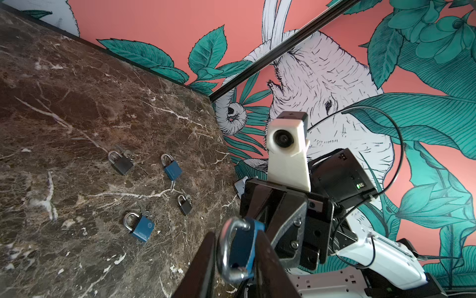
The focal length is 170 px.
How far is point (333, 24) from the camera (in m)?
0.69
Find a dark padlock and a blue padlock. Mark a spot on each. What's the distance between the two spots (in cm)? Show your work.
Dark padlock: at (123, 164), depth ~ 36.0 cm
Blue padlock: at (142, 230), depth ~ 33.9 cm
Offset across the image ~ 13.4 cm
Depth offset = 36.0 - 33.9 = 2.1 cm
Total distance = sqrt(offset across the image**2 + depth offset**2) = sqrt(13.4**2 + 2.1**2) = 13.6 cm
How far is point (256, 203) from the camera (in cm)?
16.7
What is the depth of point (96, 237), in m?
0.28
